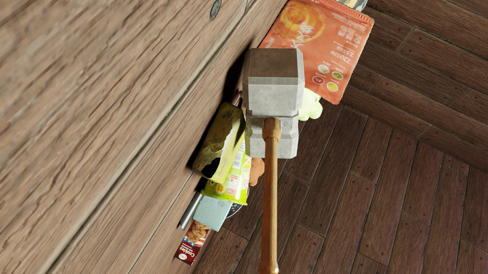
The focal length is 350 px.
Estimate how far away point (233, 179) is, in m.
0.670
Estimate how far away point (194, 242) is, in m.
0.927
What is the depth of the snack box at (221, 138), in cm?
59.4
